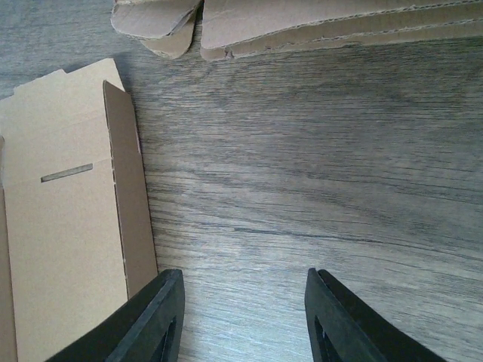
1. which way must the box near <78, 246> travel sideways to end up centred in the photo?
Right.
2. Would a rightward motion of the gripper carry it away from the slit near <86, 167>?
Yes.
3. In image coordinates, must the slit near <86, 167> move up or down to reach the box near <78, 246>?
Down.
